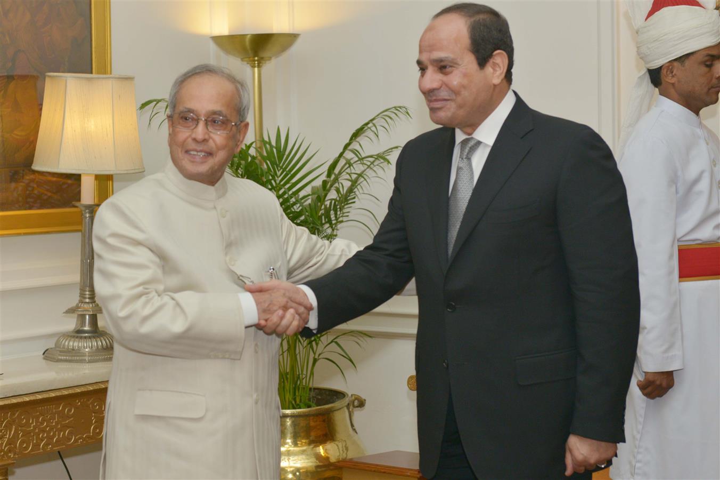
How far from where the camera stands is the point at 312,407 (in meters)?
3.85

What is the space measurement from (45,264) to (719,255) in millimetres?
2889

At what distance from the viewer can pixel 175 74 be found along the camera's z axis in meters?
4.60

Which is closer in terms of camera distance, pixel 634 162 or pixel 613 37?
pixel 634 162

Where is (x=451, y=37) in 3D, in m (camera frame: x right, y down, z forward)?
(0.26, -0.56, 2.38)

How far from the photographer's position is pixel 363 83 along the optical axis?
473cm

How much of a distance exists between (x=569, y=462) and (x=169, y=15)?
10.8ft

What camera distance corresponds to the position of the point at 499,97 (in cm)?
244

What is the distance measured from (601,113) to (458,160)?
71.7 inches

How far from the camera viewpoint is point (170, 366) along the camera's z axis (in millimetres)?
2250

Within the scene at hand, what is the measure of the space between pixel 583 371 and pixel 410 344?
94.9 inches

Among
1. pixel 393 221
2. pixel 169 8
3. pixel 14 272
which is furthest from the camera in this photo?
pixel 169 8

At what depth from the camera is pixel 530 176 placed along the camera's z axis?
2266 millimetres

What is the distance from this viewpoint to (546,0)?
4.15 metres

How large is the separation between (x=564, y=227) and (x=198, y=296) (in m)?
0.97

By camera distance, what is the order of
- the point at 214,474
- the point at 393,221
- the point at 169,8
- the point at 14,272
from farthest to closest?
the point at 169,8 → the point at 14,272 → the point at 393,221 → the point at 214,474

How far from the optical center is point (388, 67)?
4.63m

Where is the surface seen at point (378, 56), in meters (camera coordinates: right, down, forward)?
(0.10, -1.00, 4.67)

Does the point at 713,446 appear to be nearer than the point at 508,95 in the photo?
No

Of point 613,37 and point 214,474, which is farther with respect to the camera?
point 613,37

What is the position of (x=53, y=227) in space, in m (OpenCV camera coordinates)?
(-1.40, -0.06, 3.91)

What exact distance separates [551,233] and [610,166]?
0.24 metres

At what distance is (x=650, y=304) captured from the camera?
298 centimetres
